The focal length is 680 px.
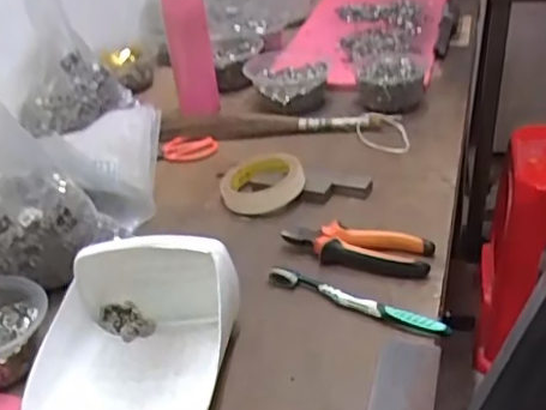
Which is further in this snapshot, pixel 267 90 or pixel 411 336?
pixel 267 90

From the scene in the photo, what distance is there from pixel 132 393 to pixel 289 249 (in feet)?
0.759

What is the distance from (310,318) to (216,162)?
37.8cm

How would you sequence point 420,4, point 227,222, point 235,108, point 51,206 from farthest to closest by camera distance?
point 420,4
point 235,108
point 227,222
point 51,206

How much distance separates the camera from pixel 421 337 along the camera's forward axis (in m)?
0.575

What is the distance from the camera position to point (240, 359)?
576mm

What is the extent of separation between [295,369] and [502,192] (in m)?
0.933

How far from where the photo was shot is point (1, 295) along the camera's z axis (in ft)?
2.008

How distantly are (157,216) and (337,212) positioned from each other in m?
0.214

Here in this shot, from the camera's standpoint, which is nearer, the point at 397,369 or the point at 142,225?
the point at 397,369

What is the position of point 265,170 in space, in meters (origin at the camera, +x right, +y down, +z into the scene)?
(-0.009, -0.042, 0.844)

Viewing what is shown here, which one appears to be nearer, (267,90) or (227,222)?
(227,222)

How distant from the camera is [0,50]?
944mm

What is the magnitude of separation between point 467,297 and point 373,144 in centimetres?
95.1

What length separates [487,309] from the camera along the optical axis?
1.474 metres

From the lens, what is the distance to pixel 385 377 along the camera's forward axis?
537 mm

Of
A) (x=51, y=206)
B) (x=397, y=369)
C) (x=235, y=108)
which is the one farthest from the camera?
(x=235, y=108)

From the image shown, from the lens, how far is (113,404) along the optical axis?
1.764 feet

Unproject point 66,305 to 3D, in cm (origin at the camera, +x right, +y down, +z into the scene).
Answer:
(-18.4, 8.9, 60.3)

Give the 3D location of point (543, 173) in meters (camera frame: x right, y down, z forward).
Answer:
(0.532, -0.063, 1.334)

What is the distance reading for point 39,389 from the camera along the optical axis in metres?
0.537

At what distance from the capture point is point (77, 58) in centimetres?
98.2

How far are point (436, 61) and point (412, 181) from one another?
1.345 ft
